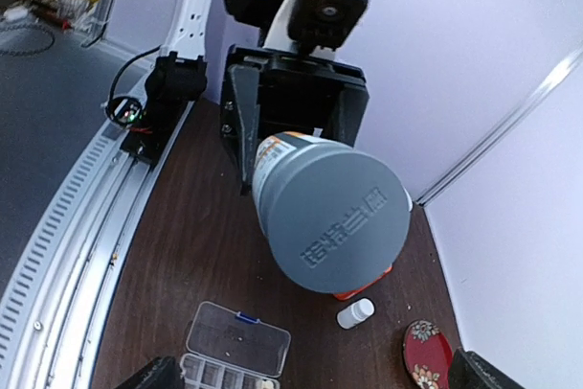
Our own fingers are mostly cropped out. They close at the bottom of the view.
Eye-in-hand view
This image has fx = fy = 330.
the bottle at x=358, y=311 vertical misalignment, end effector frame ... down by 255 mm
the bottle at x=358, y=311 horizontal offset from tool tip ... right by 70 mm
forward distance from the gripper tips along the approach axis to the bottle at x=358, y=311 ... 307 mm
